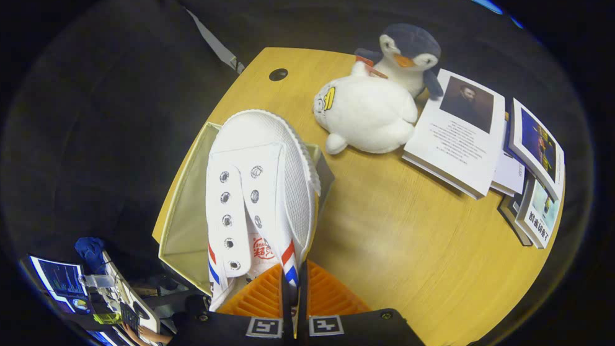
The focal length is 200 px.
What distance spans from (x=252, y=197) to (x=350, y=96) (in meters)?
0.276

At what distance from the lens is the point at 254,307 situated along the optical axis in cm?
7.5

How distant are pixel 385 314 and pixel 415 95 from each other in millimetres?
418

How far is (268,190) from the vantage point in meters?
0.115

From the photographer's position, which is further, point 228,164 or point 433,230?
point 433,230

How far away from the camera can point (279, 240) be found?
11.1 centimetres

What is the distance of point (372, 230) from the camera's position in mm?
357

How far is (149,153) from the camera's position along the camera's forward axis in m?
0.702

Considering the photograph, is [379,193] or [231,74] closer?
[379,193]

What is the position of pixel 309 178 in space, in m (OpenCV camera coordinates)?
(0.001, 0.004, 0.124)

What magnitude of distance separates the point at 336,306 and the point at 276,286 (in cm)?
3.9

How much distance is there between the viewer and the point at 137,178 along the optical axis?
688 mm

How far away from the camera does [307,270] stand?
11.4 cm

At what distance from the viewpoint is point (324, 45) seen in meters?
0.536

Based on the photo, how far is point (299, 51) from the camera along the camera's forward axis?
0.557 meters

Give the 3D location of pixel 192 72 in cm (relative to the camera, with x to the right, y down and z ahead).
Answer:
(-50.4, -53.4, 70.3)

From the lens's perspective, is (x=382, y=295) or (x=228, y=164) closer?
(x=228, y=164)

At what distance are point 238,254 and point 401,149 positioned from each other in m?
0.380

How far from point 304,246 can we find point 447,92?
43.4cm

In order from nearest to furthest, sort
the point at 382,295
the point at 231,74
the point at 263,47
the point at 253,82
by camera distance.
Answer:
the point at 382,295, the point at 253,82, the point at 263,47, the point at 231,74

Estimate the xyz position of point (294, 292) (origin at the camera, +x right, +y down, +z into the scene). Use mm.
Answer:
(-7, 82, 102)

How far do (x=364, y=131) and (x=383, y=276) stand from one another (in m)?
0.309

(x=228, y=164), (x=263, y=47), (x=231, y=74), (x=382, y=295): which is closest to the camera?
(x=228, y=164)
